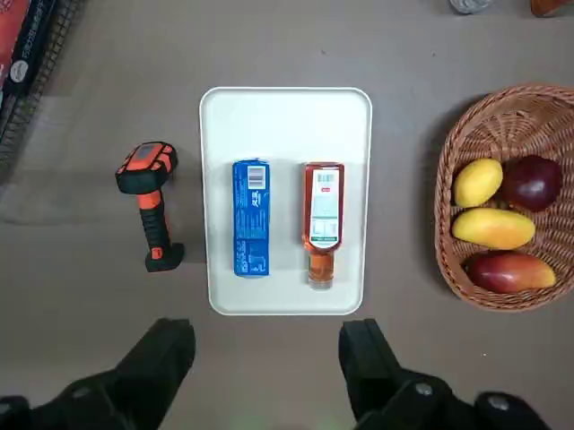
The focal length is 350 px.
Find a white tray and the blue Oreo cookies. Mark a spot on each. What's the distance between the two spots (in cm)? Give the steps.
White tray: pixel (285, 108), depth ≈ 53.7 cm
Blue Oreo cookies: pixel (252, 218), depth ≈ 51.7 cm
Offset across the image ≈ 17.7 cm
Depth offset = 53.7 - 51.7 = 2.0 cm
Total distance = √(offset across the image² + depth offset²) = √(17.7² + 2.0²) = 17.8 cm
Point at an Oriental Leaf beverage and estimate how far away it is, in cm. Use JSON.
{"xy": [324, 216], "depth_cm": 51.3}
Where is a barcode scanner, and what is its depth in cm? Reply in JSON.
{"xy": [150, 201], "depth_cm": 48.8}
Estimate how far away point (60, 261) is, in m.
0.592
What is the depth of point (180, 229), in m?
0.580
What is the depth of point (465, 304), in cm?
61.2
